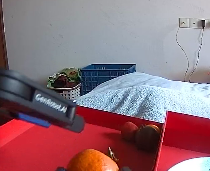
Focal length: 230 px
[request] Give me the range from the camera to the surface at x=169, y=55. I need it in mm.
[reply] Around 2003mm
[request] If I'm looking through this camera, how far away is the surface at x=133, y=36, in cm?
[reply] Around 208.0cm
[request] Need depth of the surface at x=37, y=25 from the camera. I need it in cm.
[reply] Around 234.3cm
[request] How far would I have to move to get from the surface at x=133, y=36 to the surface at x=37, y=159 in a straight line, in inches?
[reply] Around 74.3in
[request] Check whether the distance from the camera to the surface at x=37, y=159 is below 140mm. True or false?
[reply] False
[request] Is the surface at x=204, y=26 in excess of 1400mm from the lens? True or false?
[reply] True
